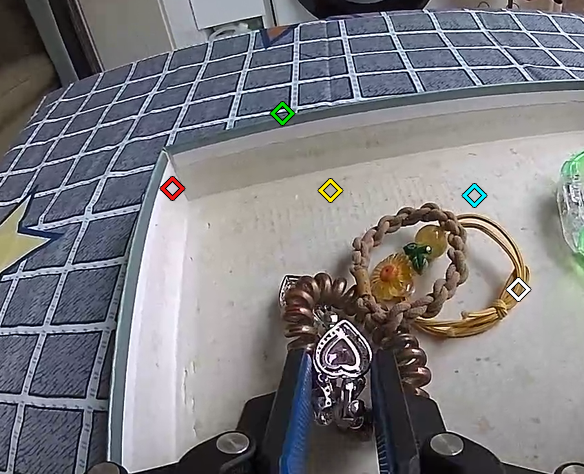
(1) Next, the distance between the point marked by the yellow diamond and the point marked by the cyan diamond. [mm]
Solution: Roughly 70 mm.
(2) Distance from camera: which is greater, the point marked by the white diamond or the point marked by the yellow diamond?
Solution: The point marked by the yellow diamond.
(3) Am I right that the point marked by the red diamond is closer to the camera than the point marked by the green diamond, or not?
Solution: Yes.
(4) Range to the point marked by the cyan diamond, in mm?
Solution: Roughly 185 mm.
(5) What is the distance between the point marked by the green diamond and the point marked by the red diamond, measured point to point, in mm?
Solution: Roughly 105 mm.
